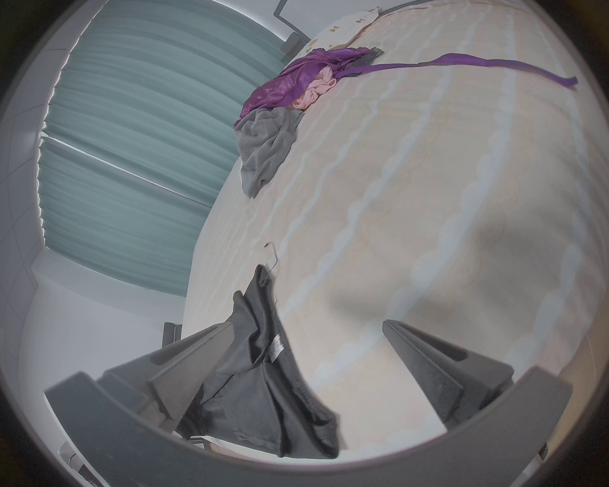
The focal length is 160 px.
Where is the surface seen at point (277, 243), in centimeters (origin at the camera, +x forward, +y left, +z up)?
(23.3, 3.9, 0.1)

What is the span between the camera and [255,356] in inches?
6.53

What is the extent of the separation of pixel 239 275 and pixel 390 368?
287 millimetres

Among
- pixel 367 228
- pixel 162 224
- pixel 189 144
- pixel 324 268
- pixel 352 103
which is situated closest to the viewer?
pixel 367 228

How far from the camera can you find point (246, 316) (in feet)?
0.69

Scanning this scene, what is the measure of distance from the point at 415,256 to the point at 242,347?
22.8 centimetres

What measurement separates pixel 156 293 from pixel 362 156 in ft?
9.52

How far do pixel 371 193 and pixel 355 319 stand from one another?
0.11 m

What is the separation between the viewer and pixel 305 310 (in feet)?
0.51

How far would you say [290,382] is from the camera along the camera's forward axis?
126 mm

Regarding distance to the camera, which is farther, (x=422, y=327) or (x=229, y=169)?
(x=229, y=169)

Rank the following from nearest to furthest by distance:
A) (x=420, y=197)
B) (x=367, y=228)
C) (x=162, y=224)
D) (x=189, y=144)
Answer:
(x=420, y=197) < (x=367, y=228) < (x=189, y=144) < (x=162, y=224)

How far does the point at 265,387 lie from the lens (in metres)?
0.14

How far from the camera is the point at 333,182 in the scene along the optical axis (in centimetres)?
18.1

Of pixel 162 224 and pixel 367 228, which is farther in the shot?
pixel 162 224

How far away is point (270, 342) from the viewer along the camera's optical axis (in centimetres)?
16.7

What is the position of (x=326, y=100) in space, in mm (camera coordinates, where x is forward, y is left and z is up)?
(285, -48, 311)

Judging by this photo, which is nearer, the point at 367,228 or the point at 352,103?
the point at 367,228

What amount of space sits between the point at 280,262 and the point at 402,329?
6.45 inches

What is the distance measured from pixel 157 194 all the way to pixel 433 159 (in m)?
1.94

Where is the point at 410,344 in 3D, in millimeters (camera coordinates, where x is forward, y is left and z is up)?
(60, -49, -46)

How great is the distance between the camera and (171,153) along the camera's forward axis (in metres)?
1.07

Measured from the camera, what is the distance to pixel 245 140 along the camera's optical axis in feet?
1.01
